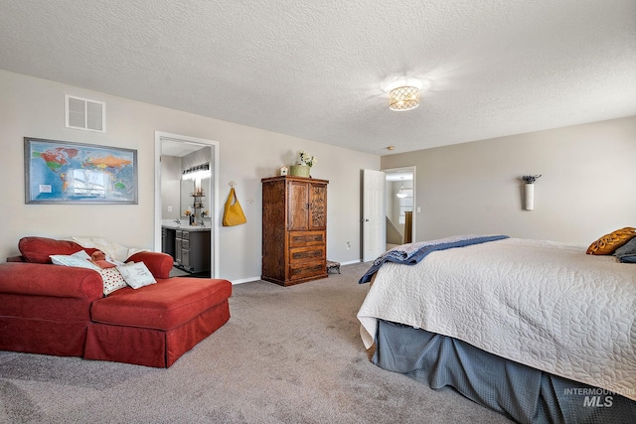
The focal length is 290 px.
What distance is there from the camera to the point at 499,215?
16.5 ft

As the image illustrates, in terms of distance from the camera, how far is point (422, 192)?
6.02m

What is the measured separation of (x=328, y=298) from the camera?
3.68 metres

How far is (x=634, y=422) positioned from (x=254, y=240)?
13.6 ft

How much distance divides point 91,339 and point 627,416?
10.2ft

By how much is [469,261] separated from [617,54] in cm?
223

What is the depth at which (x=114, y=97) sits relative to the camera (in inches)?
130

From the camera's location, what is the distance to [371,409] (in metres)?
1.63

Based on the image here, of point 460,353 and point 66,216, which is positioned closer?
point 460,353

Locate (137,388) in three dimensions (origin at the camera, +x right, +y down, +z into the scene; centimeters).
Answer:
(-111, 109, 180)

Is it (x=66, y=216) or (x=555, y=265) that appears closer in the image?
(x=555, y=265)

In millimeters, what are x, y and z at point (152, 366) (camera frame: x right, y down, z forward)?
(-1163, 1090, 2053)

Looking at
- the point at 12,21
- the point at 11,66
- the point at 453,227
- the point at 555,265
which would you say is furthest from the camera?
the point at 453,227

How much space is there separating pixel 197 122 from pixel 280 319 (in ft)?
9.28

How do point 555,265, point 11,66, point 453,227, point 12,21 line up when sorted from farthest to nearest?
point 453,227 > point 11,66 > point 12,21 > point 555,265

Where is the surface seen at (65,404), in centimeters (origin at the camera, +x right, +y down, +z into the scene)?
(-141, 108, 163)

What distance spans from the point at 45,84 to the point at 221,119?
1.84m

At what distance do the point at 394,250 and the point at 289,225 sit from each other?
7.82ft

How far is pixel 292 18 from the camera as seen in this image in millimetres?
1939

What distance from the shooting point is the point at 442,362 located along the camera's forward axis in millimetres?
1807

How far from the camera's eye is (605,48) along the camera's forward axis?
7.48ft

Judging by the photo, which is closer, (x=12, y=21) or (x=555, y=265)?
(x=555, y=265)

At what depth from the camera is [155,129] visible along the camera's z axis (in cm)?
362
